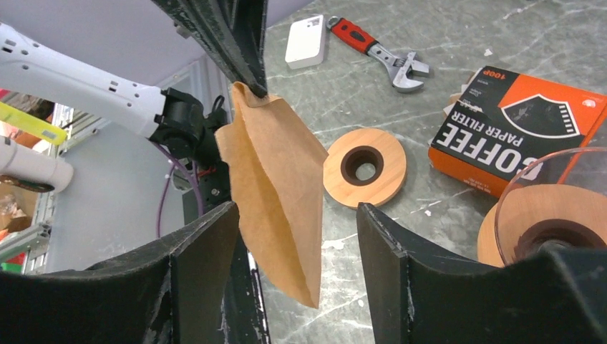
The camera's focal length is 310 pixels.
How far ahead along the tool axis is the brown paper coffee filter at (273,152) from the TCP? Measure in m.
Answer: 0.029 metres
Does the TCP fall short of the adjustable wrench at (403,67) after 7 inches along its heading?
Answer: yes
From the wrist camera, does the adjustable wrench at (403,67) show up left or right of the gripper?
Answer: right
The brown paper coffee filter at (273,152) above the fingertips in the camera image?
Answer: yes
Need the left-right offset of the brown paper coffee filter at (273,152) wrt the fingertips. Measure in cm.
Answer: left by 1.3 centimetres
